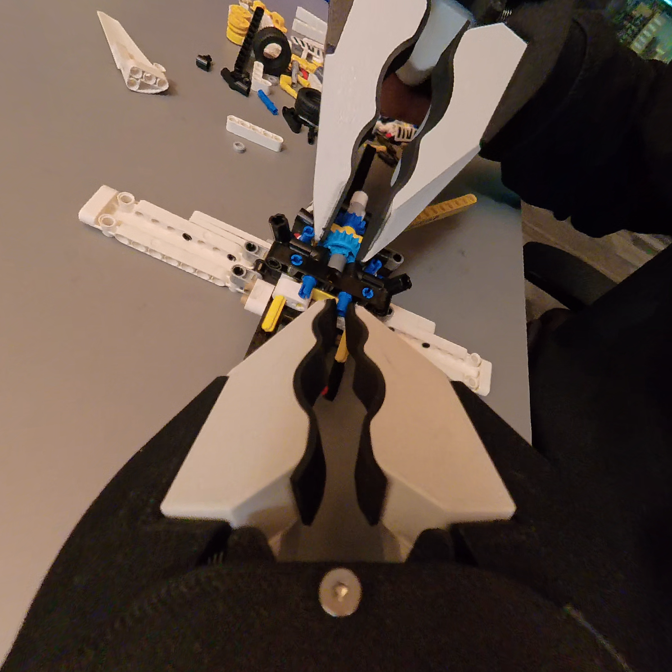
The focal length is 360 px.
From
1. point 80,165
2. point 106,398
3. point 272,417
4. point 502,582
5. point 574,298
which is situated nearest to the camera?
point 502,582

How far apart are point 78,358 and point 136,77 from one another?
0.195 meters

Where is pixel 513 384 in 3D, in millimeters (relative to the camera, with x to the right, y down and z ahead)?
(119, 33, 236)

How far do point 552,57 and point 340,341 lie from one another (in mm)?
140

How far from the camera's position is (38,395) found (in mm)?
139

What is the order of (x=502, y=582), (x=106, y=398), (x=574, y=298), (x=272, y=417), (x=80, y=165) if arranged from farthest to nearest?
(x=574, y=298) → (x=80, y=165) → (x=106, y=398) → (x=272, y=417) → (x=502, y=582)

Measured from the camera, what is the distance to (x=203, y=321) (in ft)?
0.588

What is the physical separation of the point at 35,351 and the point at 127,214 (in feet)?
0.266

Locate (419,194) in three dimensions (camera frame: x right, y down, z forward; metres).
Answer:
(0.034, -0.057, 0.146)

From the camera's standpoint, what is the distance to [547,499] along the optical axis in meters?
0.065

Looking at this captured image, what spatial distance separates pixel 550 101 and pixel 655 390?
20.6 cm

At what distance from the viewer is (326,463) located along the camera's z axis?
16.4 centimetres

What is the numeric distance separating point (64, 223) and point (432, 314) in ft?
0.684

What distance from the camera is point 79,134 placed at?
0.690 feet

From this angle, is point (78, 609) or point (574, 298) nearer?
point (78, 609)

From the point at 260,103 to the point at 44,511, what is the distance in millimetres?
298

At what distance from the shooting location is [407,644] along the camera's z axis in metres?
0.044

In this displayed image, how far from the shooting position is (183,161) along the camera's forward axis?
0.230 meters

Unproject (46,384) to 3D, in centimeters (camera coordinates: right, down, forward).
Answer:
(-11.0, 1.9, 14.2)

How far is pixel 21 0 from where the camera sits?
24.9 centimetres

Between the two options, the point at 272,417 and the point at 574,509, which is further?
the point at 272,417

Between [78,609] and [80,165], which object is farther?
[80,165]

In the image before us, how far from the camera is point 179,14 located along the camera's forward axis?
0.314 m
